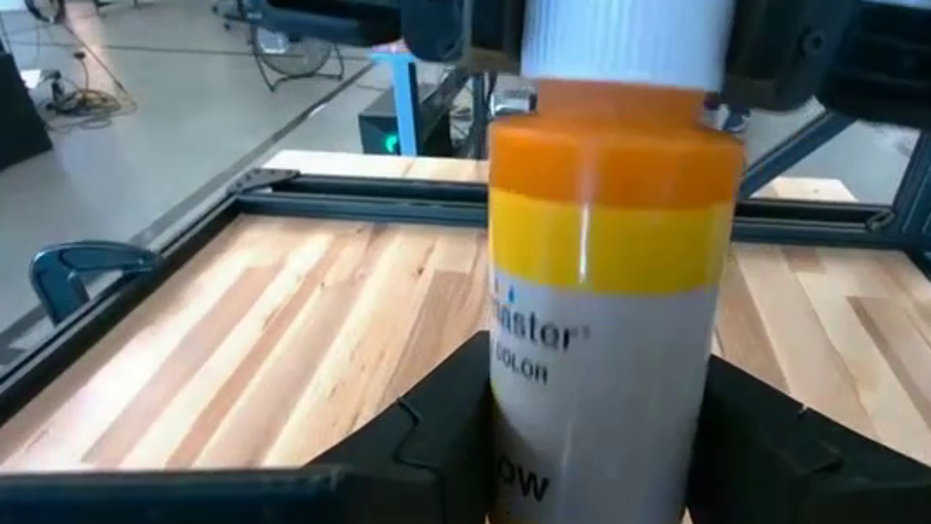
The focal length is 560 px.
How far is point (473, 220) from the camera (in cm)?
62.2
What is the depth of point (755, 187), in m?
0.566
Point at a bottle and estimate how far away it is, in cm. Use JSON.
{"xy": [613, 191], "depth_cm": 6.7}
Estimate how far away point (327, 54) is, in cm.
453.4
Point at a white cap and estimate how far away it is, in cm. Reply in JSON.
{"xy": [629, 9], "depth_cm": 6.6}
